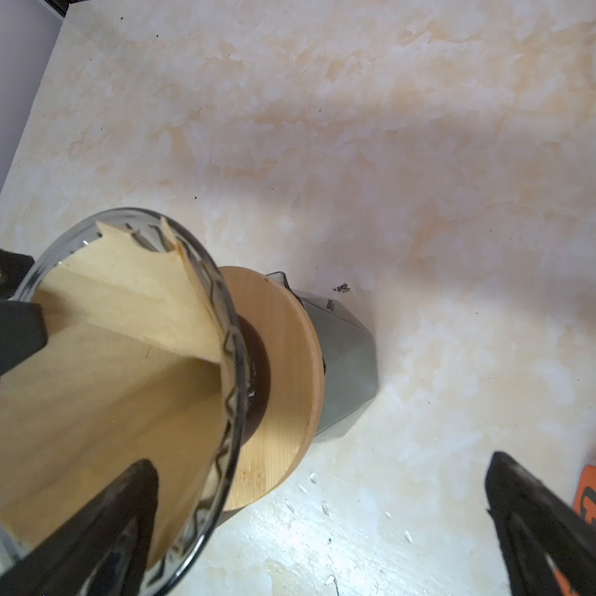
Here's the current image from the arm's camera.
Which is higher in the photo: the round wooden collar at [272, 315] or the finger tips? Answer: The round wooden collar at [272, 315]
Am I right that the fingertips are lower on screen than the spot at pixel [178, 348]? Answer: Yes
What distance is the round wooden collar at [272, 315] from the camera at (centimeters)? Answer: Around 14.8cm
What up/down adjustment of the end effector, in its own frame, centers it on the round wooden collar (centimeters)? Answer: 0.9cm up
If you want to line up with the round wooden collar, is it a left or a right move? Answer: Left
